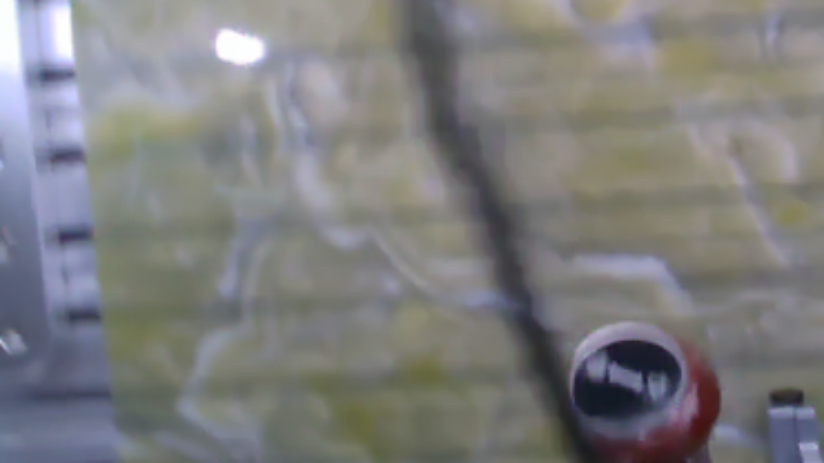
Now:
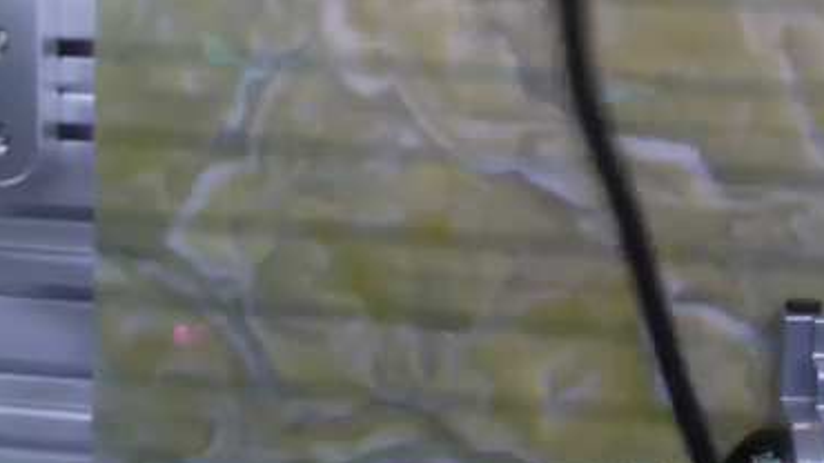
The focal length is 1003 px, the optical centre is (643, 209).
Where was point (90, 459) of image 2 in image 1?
out of view
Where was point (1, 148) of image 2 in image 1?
[17, 340]
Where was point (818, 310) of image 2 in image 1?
[800, 400]
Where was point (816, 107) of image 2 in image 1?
[770, 207]
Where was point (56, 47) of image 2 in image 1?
[57, 237]
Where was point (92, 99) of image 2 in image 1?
[96, 282]
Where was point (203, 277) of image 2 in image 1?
[214, 436]
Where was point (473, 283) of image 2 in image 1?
[466, 413]
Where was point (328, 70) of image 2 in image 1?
[309, 228]
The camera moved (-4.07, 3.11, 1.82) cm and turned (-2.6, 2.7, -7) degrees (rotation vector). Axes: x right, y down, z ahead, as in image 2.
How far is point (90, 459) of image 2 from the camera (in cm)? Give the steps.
Match in image 1: out of view, so can't triangulate
Depth by eye ≈ 50.8 cm
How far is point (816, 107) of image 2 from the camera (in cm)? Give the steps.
Match in image 1: (770, 207)
Lens distortion: small
With the camera's turn undone = (770, 207) rotated by (2.6, -2.7, 7) degrees = (724, 174)
Disparity in x = 724 - 816 = -92 px
Pixels from centre = 724 - 643 = 81 px
Depth = (focal length × move right - pixels from centre × move ahead) / disparity = (1003 × (-4.07) - 81 × 1.82) / (-92) = (-4082.21 - 147.42) / (-92) = -4229.63 / (-92) = 46.0 cm
